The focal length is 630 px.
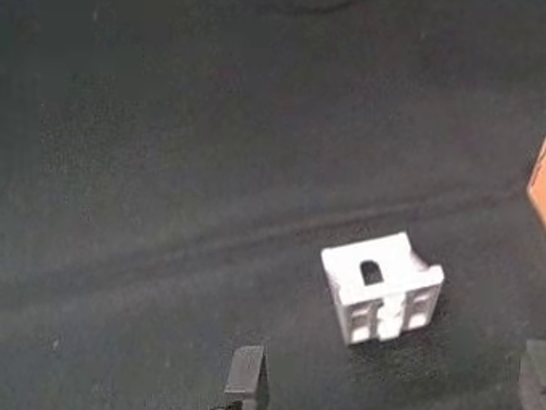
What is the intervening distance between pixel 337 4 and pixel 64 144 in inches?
6.36

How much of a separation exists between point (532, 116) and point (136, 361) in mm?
209

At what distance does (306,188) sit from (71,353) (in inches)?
4.52

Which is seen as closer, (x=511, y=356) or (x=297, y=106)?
(x=511, y=356)

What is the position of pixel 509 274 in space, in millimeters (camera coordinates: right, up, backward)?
(97, -29, -252)

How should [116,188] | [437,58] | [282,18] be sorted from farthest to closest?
[282,18] > [437,58] > [116,188]

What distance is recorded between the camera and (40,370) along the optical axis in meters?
0.252

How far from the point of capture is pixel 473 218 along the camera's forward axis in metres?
0.267

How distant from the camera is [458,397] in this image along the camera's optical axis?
0.230 metres

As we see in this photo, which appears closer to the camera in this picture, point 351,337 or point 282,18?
point 351,337

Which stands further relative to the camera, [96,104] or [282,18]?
[282,18]

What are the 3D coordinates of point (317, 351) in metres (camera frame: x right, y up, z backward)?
(0.018, -0.055, -0.244)

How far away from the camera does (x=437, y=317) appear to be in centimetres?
24.6

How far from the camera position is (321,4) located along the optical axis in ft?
1.135

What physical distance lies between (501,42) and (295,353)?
0.197 meters

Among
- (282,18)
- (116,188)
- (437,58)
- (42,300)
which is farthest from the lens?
(282,18)

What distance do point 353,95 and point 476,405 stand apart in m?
0.155

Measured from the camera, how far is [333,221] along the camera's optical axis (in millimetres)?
273

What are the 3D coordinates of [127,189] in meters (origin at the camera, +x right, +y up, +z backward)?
(-0.064, 0.007, -0.292)

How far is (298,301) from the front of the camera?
25.6 cm

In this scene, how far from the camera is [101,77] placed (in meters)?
0.330

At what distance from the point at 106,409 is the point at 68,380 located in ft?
0.063

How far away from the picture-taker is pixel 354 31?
13.09 inches
